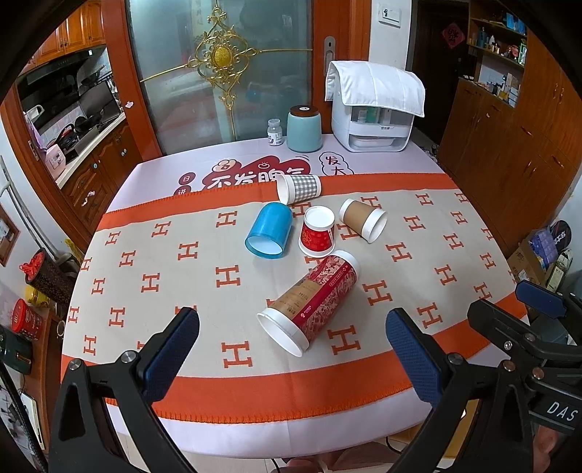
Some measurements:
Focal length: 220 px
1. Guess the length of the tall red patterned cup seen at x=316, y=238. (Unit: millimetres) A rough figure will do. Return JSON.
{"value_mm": 99}
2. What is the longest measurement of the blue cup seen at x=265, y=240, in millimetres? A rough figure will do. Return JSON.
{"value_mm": 114}
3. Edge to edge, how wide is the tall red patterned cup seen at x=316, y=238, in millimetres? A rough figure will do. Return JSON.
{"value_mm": 59}
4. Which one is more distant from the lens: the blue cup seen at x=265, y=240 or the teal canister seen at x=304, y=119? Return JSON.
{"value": "teal canister"}
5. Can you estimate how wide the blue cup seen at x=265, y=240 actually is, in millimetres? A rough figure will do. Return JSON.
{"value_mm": 69}
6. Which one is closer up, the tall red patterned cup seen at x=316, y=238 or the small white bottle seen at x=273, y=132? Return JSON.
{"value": "tall red patterned cup"}
